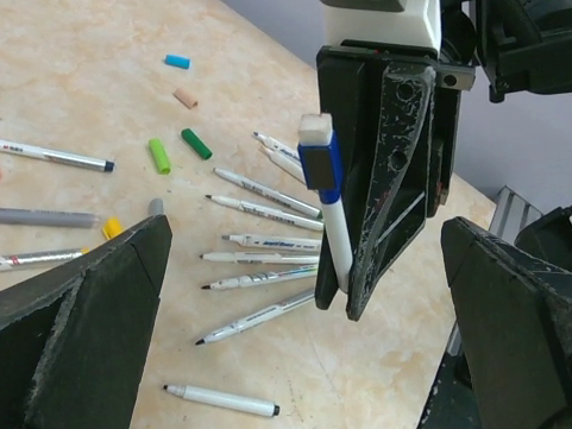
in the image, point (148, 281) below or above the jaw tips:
below
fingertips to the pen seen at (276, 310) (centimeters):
26.8
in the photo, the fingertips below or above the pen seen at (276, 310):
above
